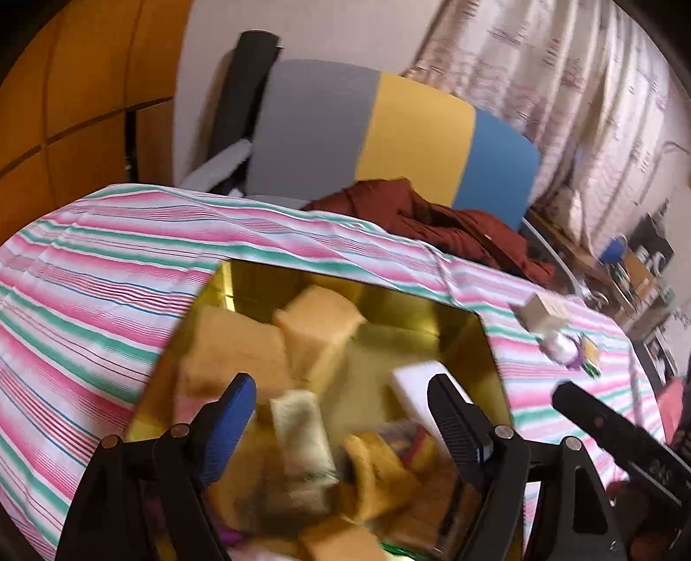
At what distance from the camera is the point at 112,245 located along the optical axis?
0.941 feet

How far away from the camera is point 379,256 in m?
0.392

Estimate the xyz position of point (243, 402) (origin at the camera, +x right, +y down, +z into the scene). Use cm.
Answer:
(-4.1, 4.8, 9.3)

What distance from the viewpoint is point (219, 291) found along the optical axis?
242 mm

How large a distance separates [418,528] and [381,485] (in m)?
0.049

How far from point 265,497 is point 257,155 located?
941 mm

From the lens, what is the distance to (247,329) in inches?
7.07

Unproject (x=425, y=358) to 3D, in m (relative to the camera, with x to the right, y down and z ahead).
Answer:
(0.085, 0.081, 0.268)

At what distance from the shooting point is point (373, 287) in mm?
259

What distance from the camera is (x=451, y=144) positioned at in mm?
828

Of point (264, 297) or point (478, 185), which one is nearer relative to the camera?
point (264, 297)

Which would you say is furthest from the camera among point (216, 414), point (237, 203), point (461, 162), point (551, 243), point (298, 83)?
point (551, 243)

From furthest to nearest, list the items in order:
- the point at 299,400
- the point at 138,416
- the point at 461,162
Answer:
the point at 461,162
the point at 299,400
the point at 138,416

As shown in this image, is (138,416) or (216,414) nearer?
(216,414)

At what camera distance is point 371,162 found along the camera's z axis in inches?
33.77

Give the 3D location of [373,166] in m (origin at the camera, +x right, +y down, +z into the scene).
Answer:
(0.095, -0.393, 0.867)

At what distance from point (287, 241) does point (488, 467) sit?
1.146 feet

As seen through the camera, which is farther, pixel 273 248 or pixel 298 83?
pixel 298 83

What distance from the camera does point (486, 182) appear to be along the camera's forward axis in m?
0.897

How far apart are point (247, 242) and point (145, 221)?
0.196 m

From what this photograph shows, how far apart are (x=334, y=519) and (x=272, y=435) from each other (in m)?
0.080

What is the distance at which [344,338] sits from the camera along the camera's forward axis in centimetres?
22.2

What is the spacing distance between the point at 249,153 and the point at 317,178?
0.838 feet
